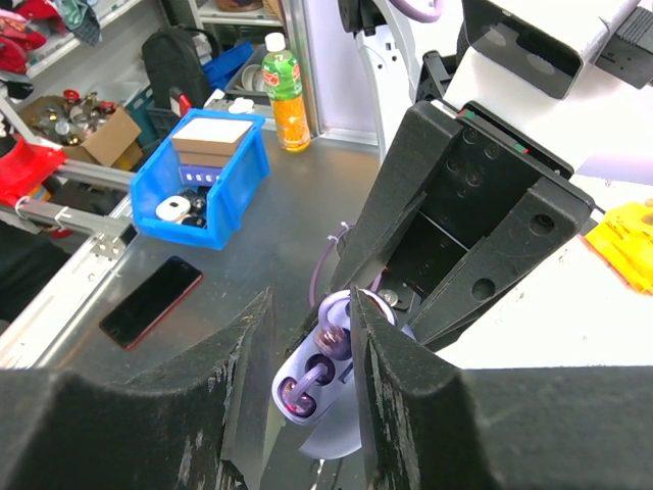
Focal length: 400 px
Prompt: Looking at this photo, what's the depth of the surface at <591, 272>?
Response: 581 millimetres

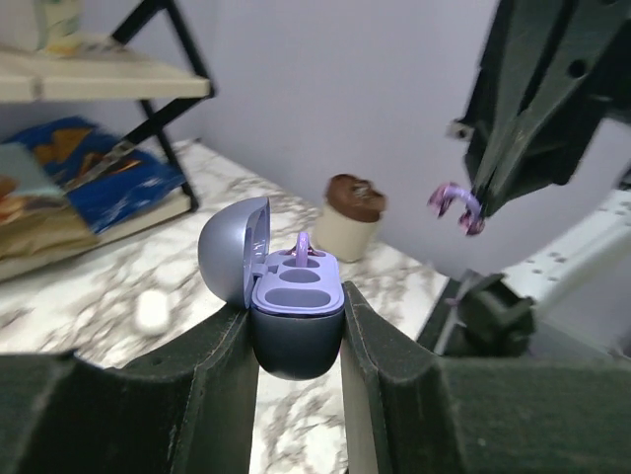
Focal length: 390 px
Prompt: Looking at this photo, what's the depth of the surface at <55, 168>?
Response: 587 millimetres

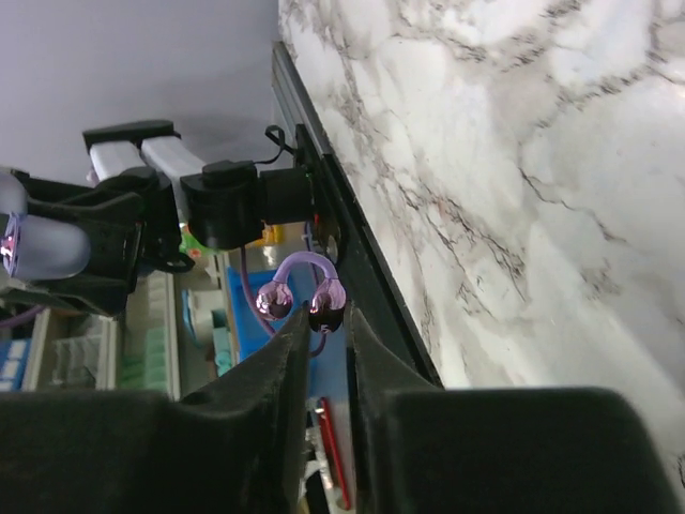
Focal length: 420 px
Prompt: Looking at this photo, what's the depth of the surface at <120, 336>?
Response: 2385 millimetres

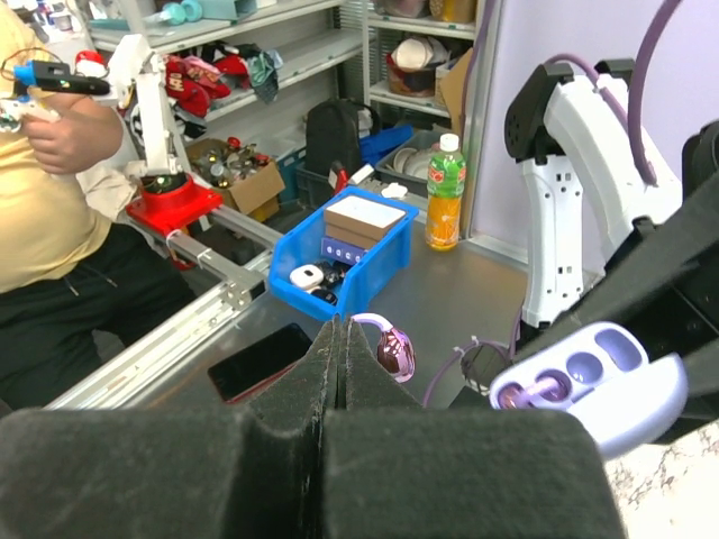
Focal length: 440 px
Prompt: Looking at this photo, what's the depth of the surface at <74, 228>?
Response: 848 millimetres

